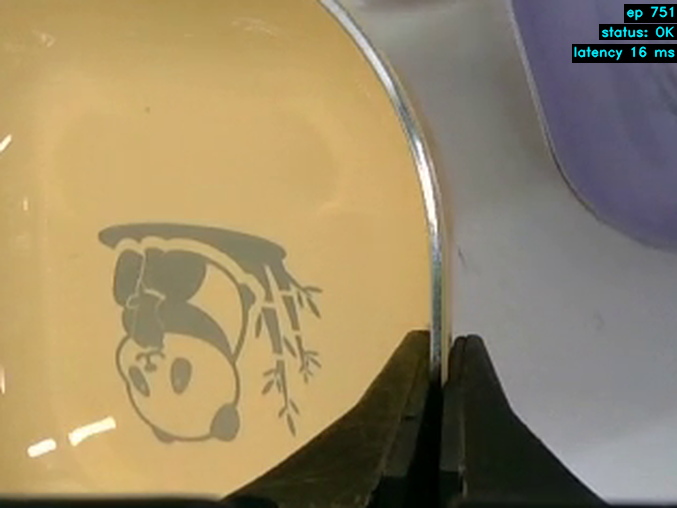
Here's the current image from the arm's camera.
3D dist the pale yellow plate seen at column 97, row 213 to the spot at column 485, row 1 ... 183 mm
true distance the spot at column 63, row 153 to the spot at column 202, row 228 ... 36 mm
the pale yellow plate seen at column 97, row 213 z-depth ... 192 mm
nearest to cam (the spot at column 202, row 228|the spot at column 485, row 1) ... the spot at column 202, row 228
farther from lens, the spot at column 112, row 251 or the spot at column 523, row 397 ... the spot at column 523, row 397
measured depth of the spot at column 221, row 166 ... 179 mm
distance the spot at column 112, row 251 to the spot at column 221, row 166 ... 33 mm
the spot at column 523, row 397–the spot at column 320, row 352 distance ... 149 mm
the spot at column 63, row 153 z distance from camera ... 192 mm
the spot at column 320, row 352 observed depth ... 175 mm
